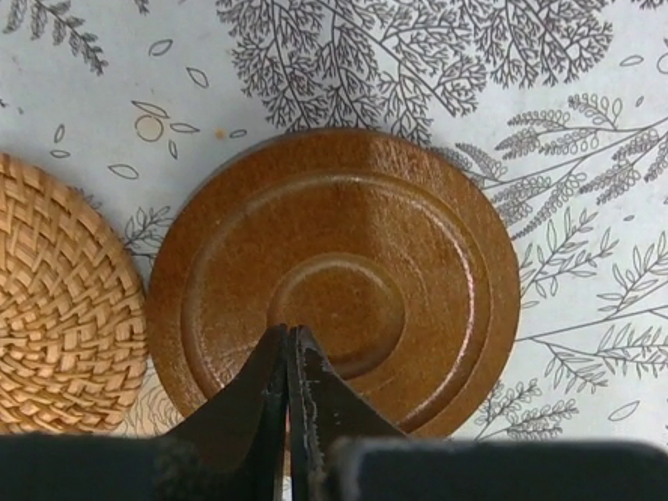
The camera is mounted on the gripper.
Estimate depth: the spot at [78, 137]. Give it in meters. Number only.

0.157

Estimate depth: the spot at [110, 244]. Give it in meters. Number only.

0.162

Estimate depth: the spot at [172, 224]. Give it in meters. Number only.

0.161

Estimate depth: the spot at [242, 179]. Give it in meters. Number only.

0.156

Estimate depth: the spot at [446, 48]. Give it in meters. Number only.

0.165

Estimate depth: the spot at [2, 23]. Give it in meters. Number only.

0.147

